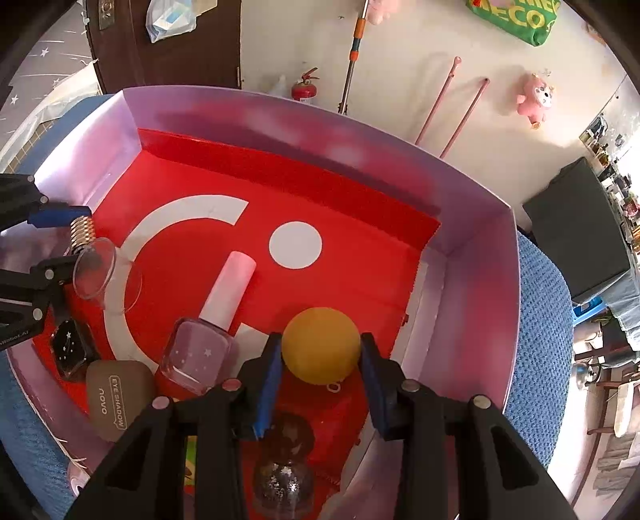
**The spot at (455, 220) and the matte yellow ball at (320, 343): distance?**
I'd say 10.8 cm.

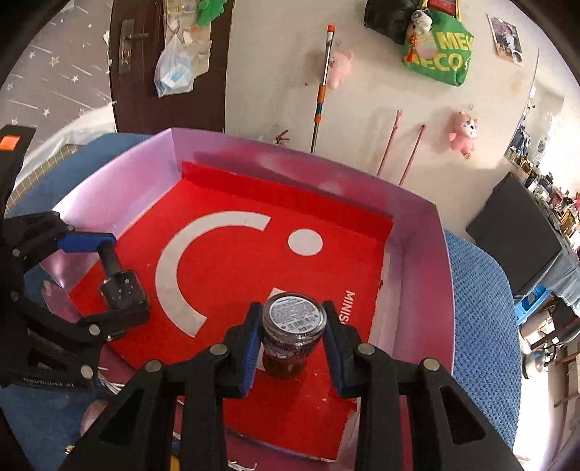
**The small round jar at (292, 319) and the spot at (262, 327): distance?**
I'd say 1.5 cm.

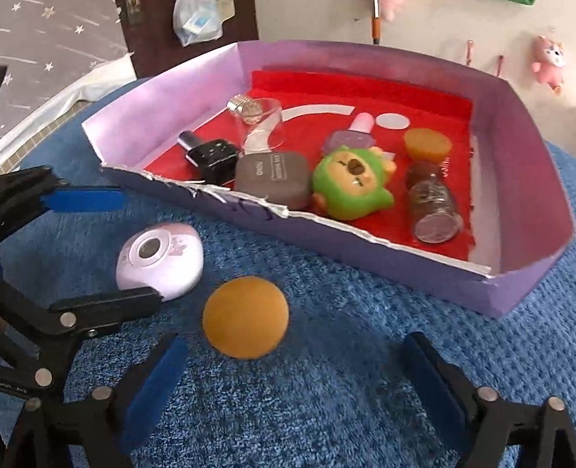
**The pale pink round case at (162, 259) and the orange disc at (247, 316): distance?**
I'd say 5.3 cm.

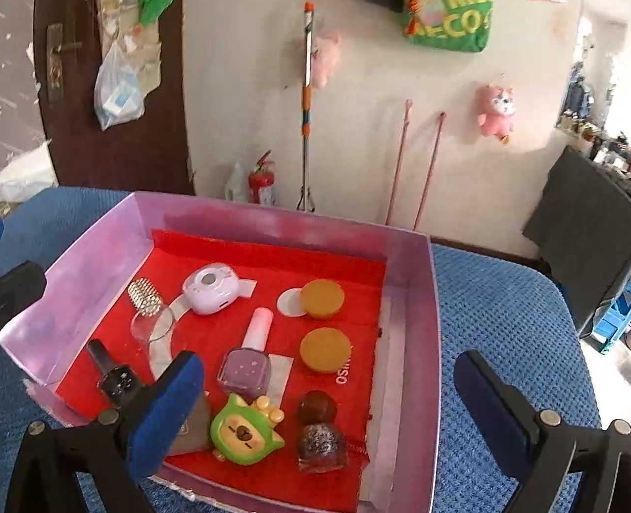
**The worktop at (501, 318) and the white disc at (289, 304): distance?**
I'd say 21.9 cm.

